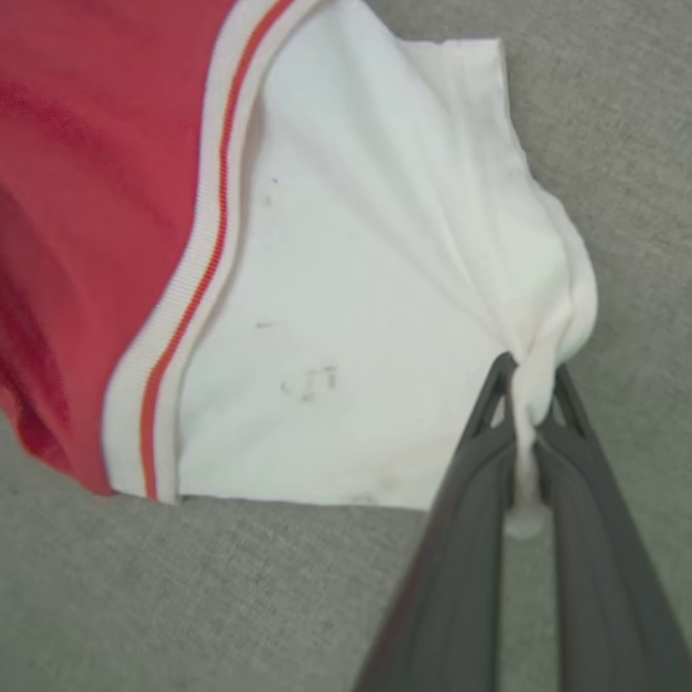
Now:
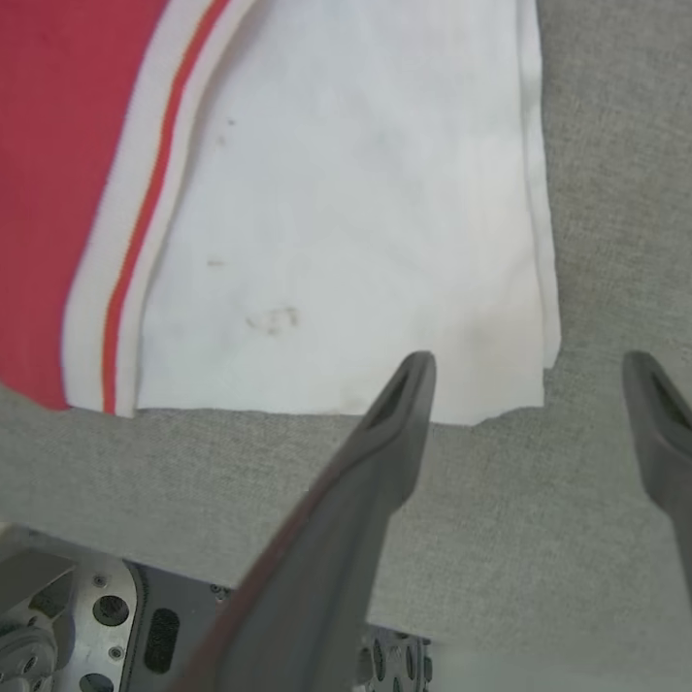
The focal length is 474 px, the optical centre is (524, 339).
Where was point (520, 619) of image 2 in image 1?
out of view
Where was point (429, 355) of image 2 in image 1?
moved
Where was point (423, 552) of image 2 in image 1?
out of view
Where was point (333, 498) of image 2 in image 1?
on the gripper
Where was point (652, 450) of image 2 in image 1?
on the gripper
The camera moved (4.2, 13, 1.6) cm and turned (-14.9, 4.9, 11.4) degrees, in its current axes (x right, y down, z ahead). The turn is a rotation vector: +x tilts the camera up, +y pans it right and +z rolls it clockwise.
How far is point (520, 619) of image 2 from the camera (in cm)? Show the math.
In image 1: out of view, so can't triangulate
Estimated depth ≈ 16.6 cm
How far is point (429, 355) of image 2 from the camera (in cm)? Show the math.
In image 1: it moved, so can't triangulate
Estimated depth ≈ 10.5 cm
